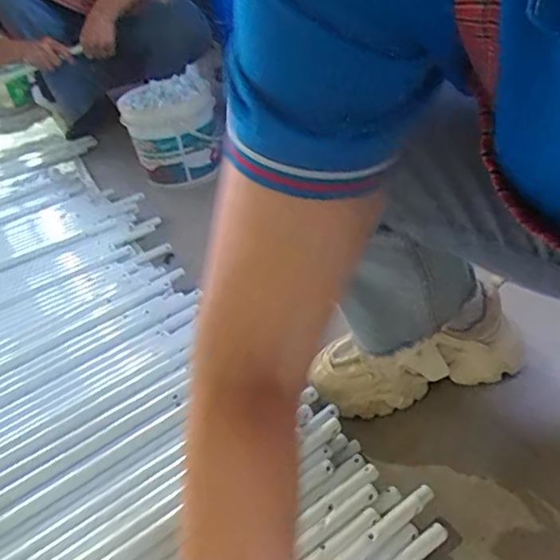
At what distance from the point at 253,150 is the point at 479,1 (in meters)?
0.109

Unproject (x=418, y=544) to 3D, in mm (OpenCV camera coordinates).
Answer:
(125, 239, 511)

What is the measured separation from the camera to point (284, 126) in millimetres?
254

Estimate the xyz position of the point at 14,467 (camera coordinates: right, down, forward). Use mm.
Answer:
(-294, 208, 627)

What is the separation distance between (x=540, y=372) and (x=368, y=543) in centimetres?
31.7

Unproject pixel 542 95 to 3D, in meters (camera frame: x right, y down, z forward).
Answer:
(0.102, -0.072, 0.219)

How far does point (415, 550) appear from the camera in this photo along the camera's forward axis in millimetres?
507

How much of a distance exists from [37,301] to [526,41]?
36.75 inches

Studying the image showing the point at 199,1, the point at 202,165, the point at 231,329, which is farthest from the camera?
the point at 199,1

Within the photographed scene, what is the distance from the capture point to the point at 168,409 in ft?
2.217

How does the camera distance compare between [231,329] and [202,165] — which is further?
[202,165]

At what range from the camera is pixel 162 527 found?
1.732 ft

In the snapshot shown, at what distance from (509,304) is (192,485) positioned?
1.772ft

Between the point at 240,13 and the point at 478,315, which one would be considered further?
the point at 478,315

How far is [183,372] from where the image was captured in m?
0.725

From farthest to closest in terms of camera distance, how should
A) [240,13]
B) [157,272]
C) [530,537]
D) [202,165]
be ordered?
1. [202,165]
2. [157,272]
3. [530,537]
4. [240,13]

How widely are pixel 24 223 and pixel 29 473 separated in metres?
0.943

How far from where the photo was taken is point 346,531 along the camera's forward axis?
52.1 centimetres

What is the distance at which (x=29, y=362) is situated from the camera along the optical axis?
2.658 ft

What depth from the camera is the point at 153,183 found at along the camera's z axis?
1.283 meters

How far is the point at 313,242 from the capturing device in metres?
0.273

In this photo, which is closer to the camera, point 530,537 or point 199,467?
point 199,467

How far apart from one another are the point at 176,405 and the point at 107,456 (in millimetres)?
97
